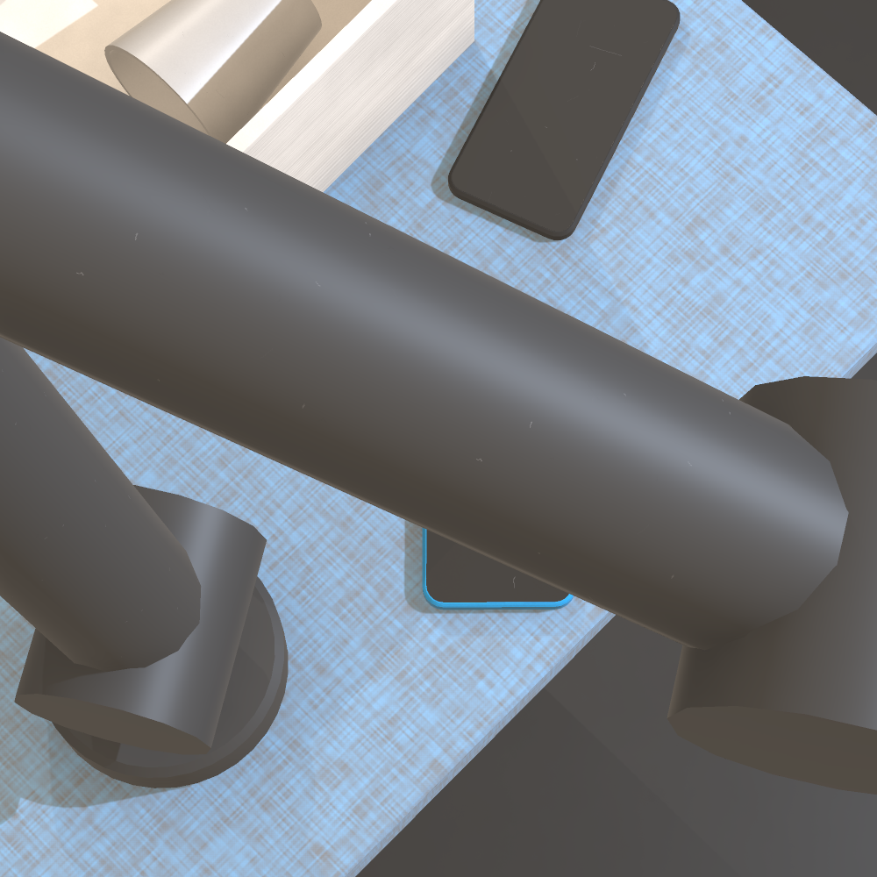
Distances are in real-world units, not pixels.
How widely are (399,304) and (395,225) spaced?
25.29 inches

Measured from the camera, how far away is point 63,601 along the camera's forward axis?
0.963 meters

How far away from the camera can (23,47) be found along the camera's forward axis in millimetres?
612

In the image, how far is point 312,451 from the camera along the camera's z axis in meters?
0.639

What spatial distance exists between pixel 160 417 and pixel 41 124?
64.9 centimetres

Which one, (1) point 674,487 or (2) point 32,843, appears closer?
(1) point 674,487

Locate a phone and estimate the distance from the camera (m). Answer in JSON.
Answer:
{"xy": [561, 110], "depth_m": 1.277}

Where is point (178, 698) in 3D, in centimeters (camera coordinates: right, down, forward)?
(-10.9, 10.9, 106.7)

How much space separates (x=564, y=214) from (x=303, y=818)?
0.324 m

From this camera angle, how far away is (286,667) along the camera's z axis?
1183 mm

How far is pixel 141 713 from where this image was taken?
3.468 feet

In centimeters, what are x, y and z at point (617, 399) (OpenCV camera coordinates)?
(4.6, -1.0, 65.4)

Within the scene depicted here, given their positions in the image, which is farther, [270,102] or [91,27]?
[91,27]

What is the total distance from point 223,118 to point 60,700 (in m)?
0.311

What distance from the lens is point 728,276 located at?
1257mm

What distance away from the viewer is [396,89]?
4.119ft

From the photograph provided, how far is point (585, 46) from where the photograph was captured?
1.288m

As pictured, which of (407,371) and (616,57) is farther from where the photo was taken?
(616,57)
